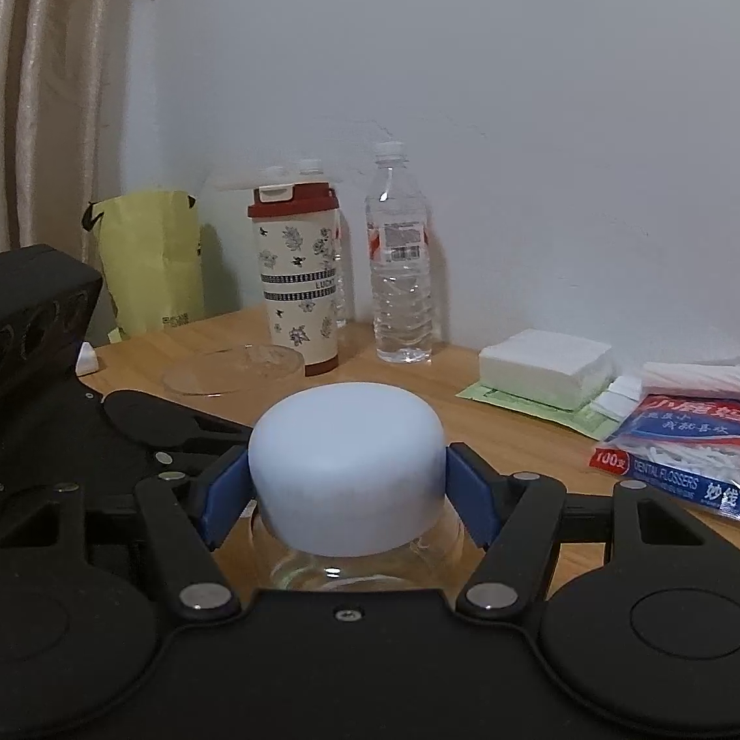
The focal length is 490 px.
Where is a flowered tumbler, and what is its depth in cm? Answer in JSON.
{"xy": [298, 276], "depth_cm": 45.4}
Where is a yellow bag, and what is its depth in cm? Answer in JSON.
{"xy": [146, 257], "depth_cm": 73.6}
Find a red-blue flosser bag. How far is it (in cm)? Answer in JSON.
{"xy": [693, 453], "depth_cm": 23.1}
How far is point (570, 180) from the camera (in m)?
0.381
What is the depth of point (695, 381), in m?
0.306
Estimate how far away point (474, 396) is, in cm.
40.8
